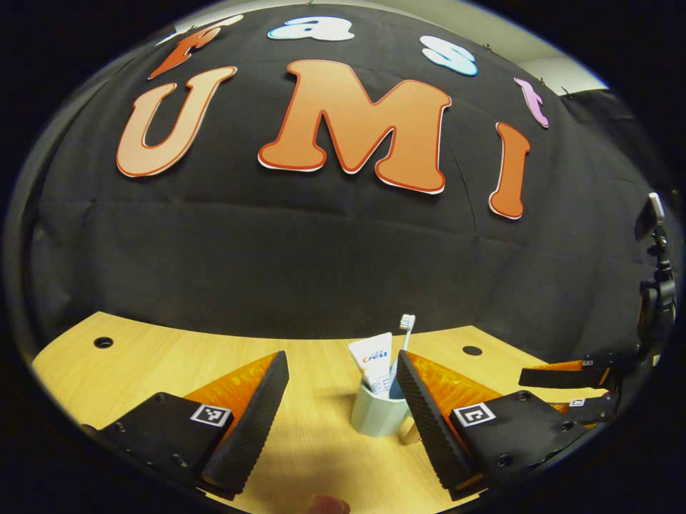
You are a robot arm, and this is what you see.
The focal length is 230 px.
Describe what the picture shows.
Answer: A fisheye view shows a two-fingered gripper in front of a pale cup holding a Crest toothpaste tube and a toothbrush on a light wood-look table, with colourful letters including "UMI" on a black backdrop behind.
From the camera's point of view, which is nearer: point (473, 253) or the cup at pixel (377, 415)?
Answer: Weighing point (473, 253) against the cup at pixel (377, 415) for camera distance, the nearer is the cup at pixel (377, 415).
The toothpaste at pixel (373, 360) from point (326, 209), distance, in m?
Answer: As the crow flies, the toothpaste at pixel (373, 360) to point (326, 209) is 0.308 meters.
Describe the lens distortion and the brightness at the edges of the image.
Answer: The image has strong fisheye distortion, and its corners fade to black.
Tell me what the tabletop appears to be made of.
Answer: The tabletop appears to be made of light-coloured wood or a wood-look laminate.
